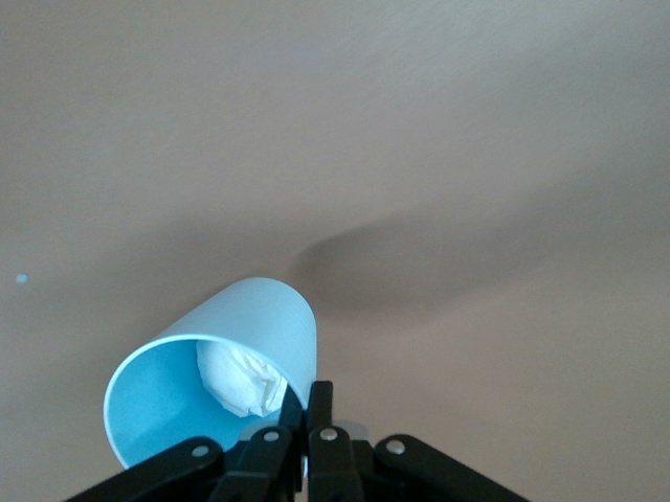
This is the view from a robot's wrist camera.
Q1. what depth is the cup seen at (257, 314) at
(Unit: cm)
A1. 16.3 cm

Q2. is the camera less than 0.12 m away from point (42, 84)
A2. no

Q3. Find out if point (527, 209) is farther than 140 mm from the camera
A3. yes

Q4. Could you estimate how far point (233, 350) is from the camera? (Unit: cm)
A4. 19.2 cm

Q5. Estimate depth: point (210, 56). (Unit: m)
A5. 0.229 m

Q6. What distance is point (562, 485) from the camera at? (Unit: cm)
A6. 32.1 cm

